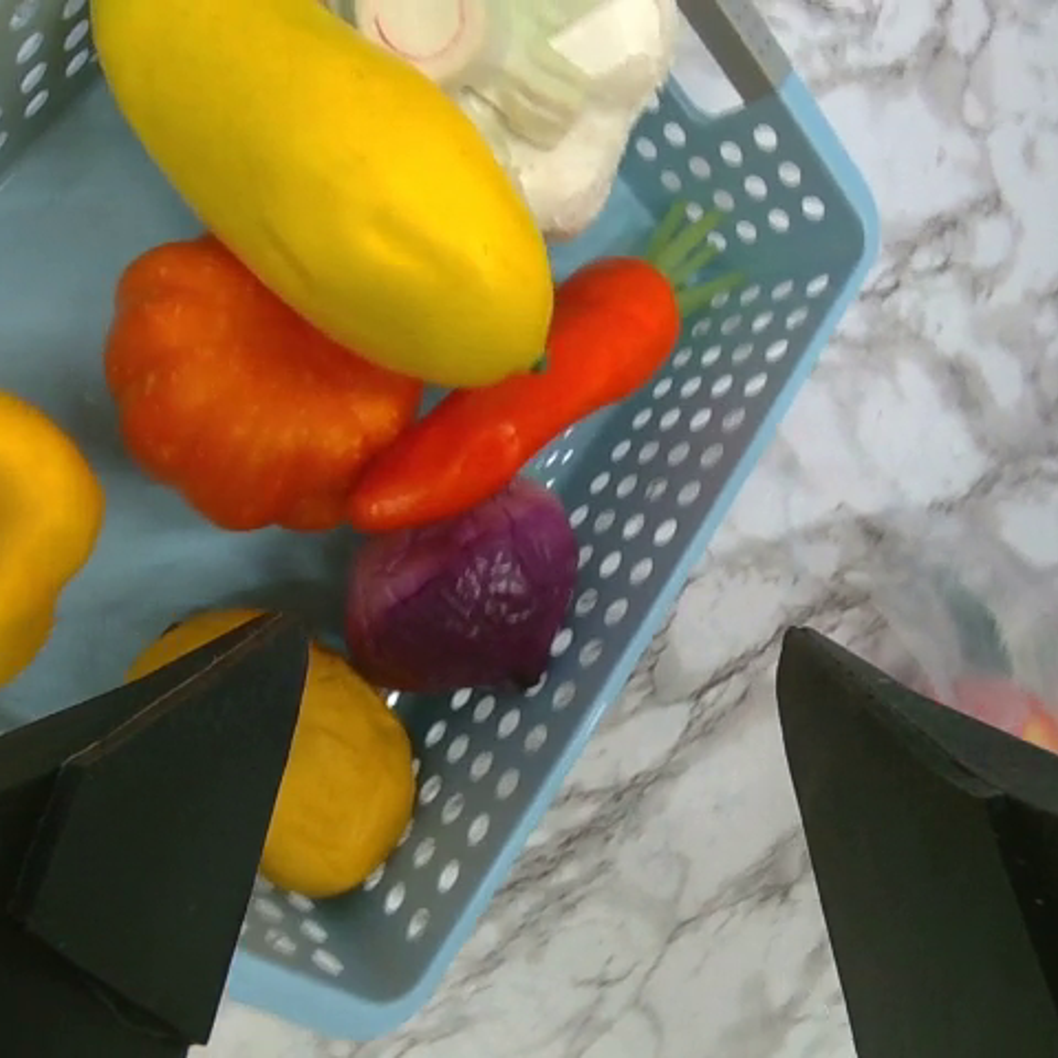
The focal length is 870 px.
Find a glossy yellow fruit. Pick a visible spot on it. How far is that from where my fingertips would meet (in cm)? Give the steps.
Where the fingertips would meet: at (533, 648), depth ≈ 14.9 cm
Glossy yellow fruit: at (340, 175), depth ≈ 16.4 cm
Forward = object depth - fingertip depth = 16.4 - 14.9 = 1.5 cm
Right of the fingertips ≈ -3.8 cm
Down from the fingertips ≈ -8.8 cm
Distance = √(forward² + right² + down²) = √(1.5² + (-3.8)² + (-8.8)²) = 9.7 cm
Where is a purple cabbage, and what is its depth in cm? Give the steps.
Pixel: (459, 600)
Opposite edges: (349, 585), (574, 585)
Apparent size = 574 - 349 = 225 px
Actual size ≈ 6.4 cm
Depth = focal length × actual size / apparent size = 870 × 6.4 / 225 = 24.7 cm
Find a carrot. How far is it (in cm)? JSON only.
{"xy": [620, 309], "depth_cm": 26.8}
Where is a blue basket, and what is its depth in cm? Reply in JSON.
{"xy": [14, 197], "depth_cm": 22.8}
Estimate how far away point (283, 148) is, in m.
0.165
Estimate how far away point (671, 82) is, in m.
0.278
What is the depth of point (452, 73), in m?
0.205
